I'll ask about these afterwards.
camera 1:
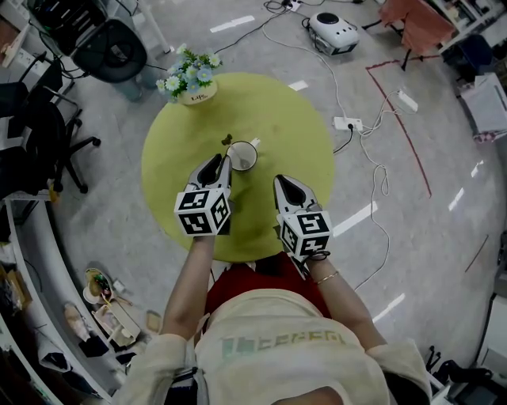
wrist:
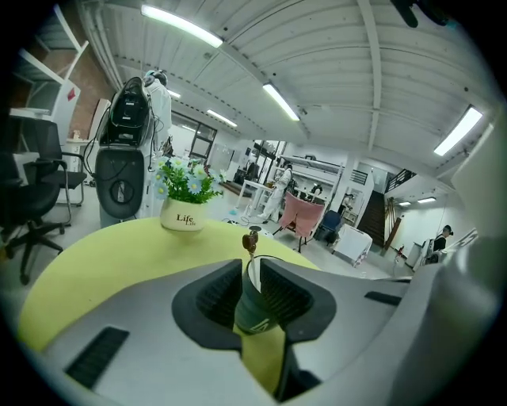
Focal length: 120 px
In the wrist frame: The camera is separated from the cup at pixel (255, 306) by 0.1 metres.
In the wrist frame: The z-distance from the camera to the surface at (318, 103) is 2.0 metres.
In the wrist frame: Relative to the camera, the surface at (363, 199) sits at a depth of 3.7 metres.
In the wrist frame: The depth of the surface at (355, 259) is 1.9 metres.
